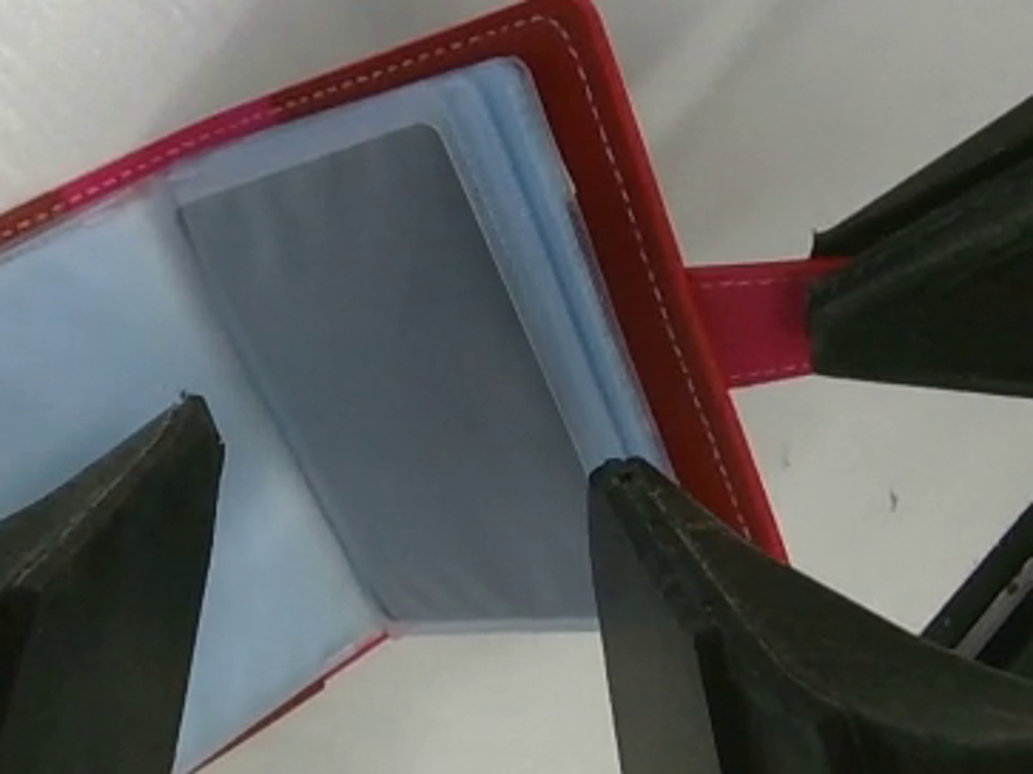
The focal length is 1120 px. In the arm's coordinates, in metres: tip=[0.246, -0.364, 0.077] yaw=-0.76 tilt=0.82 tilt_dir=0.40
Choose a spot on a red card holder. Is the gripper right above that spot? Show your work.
Red card holder: at (704, 331)
Spot straight below the gripper: (313, 425)
Offset right in the image ~ 0.042 m
Offset up in the image ~ 0.019 m
Image right, in the arm's axes = (cos(yaw), sin(yaw)) = (cos(-0.76), sin(-0.76)) = (0.725, -0.689)
Image up, in the arm's axes = (-sin(yaw), cos(yaw)) = (0.689, 0.725)
Move = offset right * image right + offset up * image up = 0.042 * (0.725, -0.689) + 0.019 * (0.689, 0.725) = (0.044, -0.015) m
Goal = tip + move = (0.246, -0.364) + (0.044, -0.015) = (0.290, -0.379) m
Length of the move = sqrt(0.044**2 + (-0.015)**2) = 0.046 m
Lined up (within 0.02 m)? 0.046 >= 0.02, so no
